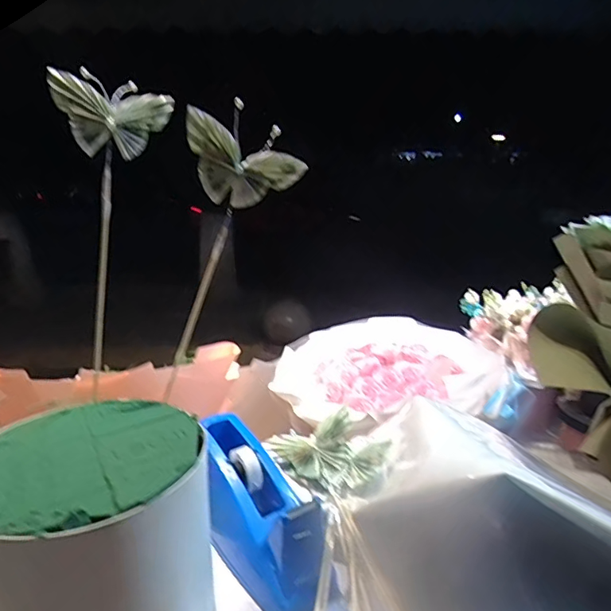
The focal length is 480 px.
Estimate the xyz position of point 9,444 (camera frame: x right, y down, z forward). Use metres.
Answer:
(-0.225, 0.105, 0.366)

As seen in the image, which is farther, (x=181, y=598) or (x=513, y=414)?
(x=513, y=414)

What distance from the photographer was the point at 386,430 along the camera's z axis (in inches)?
26.17

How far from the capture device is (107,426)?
1.260 feet

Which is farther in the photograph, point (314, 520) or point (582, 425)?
point (582, 425)

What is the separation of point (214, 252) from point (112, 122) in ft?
0.48

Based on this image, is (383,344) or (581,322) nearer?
(581,322)

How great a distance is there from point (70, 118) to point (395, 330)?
0.95 metres

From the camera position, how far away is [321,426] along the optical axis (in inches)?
21.40

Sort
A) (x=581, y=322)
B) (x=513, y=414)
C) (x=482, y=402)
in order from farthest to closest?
(x=513, y=414)
(x=482, y=402)
(x=581, y=322)

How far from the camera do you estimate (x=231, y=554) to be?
48.8cm

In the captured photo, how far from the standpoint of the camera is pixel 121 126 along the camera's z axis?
42.9 centimetres

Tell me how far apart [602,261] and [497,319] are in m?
0.85

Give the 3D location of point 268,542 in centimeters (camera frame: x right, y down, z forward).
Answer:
(-3.4, 22.1, 44.7)

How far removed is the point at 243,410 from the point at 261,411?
0.05 meters

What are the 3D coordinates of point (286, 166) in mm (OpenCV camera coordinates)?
(-17, -127, 442)

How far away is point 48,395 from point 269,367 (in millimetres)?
516

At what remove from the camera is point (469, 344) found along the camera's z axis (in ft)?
3.88

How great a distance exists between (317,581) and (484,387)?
0.54m

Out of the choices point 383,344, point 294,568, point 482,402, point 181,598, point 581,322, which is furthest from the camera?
point 383,344

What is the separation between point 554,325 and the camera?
695 millimetres

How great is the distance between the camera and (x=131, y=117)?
1.428ft

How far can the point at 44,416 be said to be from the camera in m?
0.41
